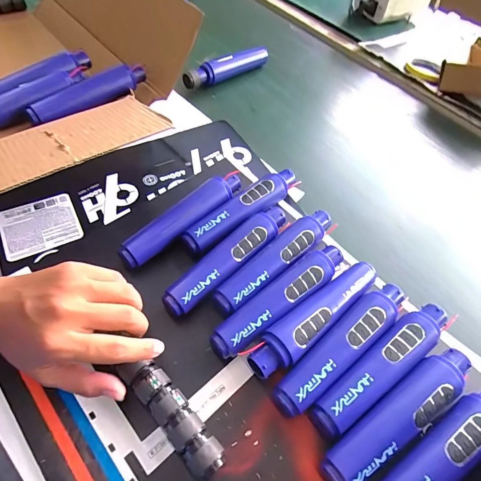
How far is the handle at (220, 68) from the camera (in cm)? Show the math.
Opposite edges: (183, 82), (268, 52)
Real span ≈ 17.5 cm
Apparent span = √((268 − 183)² + (82 − 52)²) = 90 px
Focal length ≈ 330 px
Depth = focal length × real span / apparent span = 330 × 17.5 / 90 = 64.2 cm
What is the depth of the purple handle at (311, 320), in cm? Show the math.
Opposite edges: (364, 262), (255, 374)
Real span ≈ 16.3 cm
Apparent span = √((364 − 255)² + (374 − 262)²) = 156 px
Depth = focal length × real span / apparent span = 330 × 16.3 / 156 = 34.5 cm
